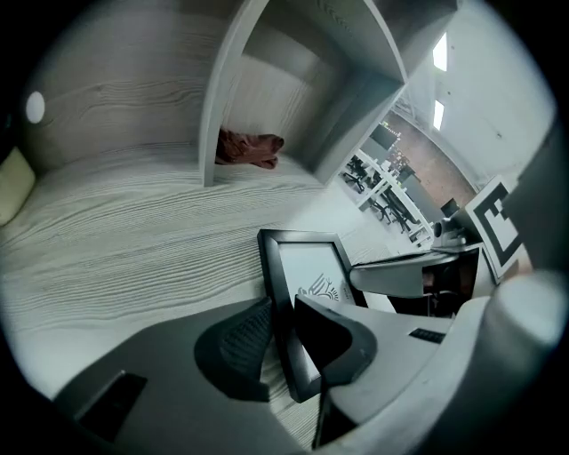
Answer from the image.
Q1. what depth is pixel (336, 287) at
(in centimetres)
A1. 13.6 cm.

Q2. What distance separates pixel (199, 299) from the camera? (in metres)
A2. Pixel (199, 299) sits about 0.086 m away.

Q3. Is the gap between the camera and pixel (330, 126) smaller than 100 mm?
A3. no

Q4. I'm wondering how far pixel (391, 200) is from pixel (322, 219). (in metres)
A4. It comes to 3.077 m.

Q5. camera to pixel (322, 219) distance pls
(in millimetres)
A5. Somewhere near 216 mm.

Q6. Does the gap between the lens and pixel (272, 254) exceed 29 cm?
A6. no

